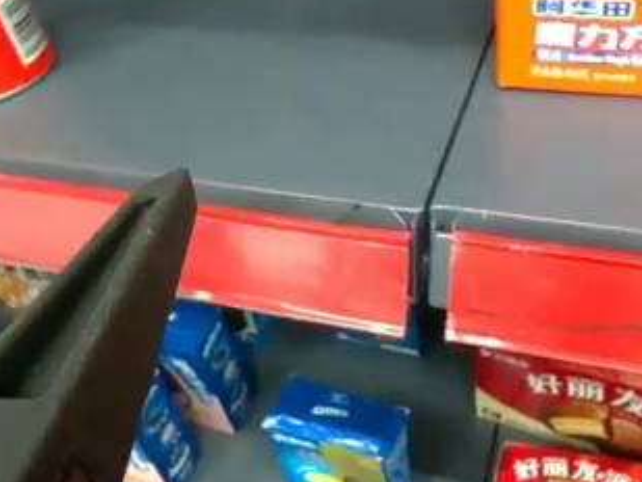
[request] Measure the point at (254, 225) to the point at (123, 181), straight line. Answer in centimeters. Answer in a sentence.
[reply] The direct distance between the point at (254, 225) and the point at (123, 181) works out to 6.7 cm.
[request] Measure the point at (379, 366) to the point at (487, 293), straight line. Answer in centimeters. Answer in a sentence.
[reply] The direct distance between the point at (379, 366) and the point at (487, 293) works out to 46.5 cm.
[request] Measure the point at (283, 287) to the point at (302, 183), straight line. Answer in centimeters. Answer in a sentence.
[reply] The direct distance between the point at (283, 287) and the point at (302, 183) works out to 4.2 cm.
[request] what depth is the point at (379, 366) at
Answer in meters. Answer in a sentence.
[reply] From the viewpoint of this photo, the point at (379, 366) is 0.690 m away.
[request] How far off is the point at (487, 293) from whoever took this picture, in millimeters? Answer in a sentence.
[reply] Seen from the camera, the point at (487, 293) lies at a depth of 238 mm.
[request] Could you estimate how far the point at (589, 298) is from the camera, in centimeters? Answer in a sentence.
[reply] In camera coordinates, the point at (589, 298) has a depth of 22.4 cm.
